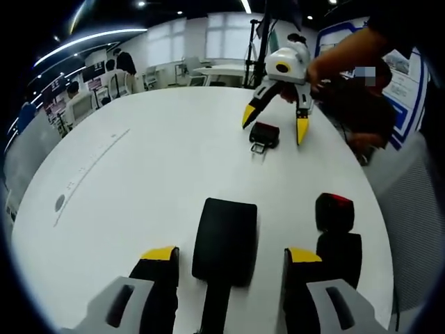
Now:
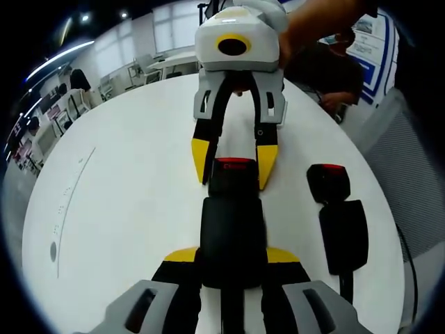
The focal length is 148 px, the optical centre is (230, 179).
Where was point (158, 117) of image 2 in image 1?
[193, 119]
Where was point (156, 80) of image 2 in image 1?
[200, 84]
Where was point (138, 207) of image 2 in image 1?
[153, 189]
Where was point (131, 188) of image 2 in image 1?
[152, 171]
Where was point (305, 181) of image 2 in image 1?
[313, 206]
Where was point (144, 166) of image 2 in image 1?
[170, 157]
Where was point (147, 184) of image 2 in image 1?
[168, 172]
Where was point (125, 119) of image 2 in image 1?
[163, 112]
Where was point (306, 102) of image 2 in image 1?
[333, 135]
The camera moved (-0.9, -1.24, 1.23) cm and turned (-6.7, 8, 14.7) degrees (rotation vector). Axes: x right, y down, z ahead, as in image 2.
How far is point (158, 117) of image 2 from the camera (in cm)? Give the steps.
Same point in image 1: (193, 119)
Lens distortion: too large to triangulate
Depth by eye ≈ 26.9 cm
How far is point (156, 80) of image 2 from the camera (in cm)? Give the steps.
Same point in image 1: (200, 84)
Lens distortion: too large to triangulate
Depth by eye ≈ 137.9 cm
